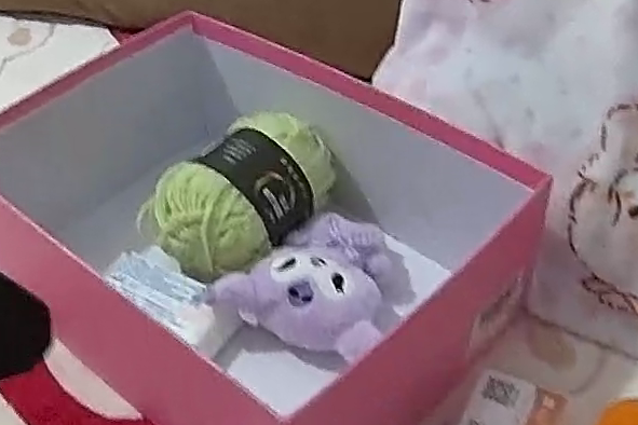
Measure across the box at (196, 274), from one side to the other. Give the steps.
Physical size ≈ 23.2 cm
Edges: (105, 382), (361, 83)
Apparent size = √((361 − 105)² + (382 − 83)²) = 394 px
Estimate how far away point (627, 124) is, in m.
0.407
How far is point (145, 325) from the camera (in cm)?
36.0
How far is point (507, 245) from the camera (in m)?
0.386
